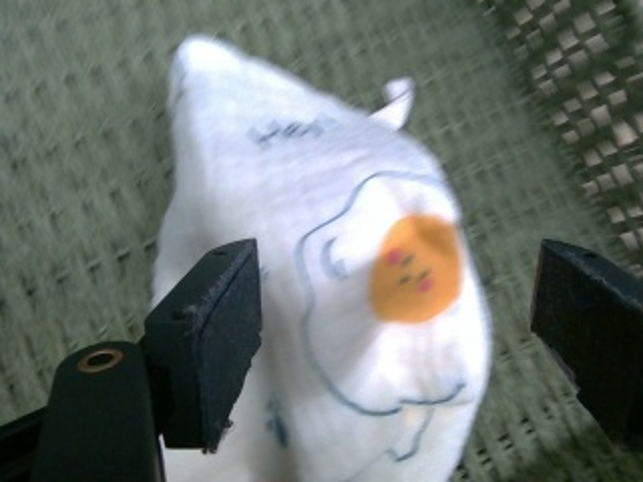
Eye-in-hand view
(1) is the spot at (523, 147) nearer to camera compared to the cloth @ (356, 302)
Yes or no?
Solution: No.
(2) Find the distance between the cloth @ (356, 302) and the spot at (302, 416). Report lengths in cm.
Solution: About 4.0 centimeters.
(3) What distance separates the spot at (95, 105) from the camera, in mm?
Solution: About 181 millimeters.
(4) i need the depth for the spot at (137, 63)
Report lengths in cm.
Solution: About 18.6 centimeters.
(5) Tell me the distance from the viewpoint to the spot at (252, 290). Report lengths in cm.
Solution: About 9.7 centimeters.
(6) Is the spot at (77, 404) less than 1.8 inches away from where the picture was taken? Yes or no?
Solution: No.
